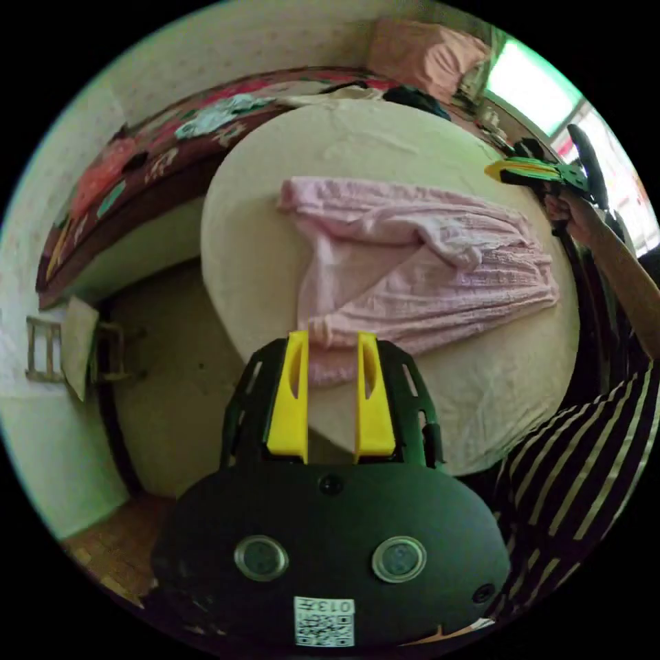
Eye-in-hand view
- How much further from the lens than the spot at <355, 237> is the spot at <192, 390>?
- 66.6cm
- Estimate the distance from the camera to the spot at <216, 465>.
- 85.3cm
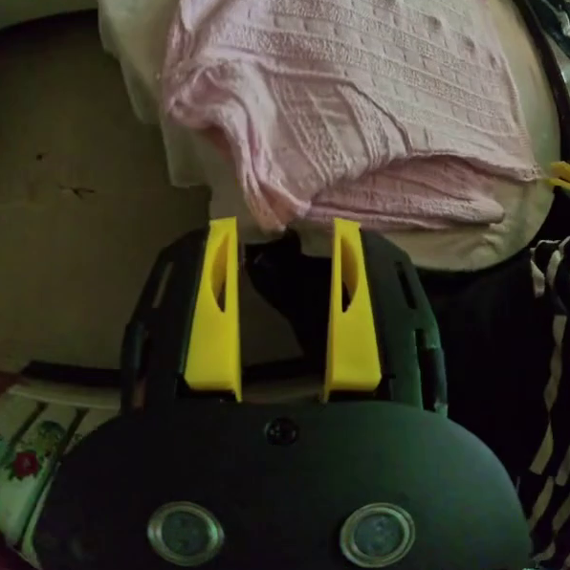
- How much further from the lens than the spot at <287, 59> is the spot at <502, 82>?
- 8.4cm
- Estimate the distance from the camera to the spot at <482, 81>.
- 26.4cm
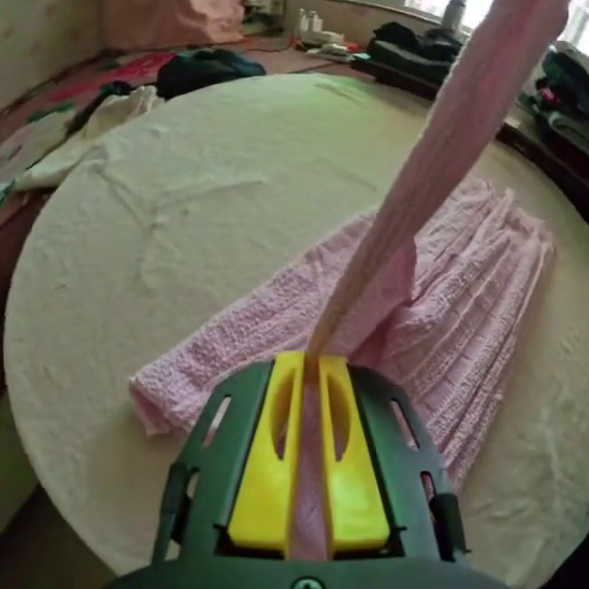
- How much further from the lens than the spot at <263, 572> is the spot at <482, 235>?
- 33.8cm
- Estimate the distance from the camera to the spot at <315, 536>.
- 18.3cm
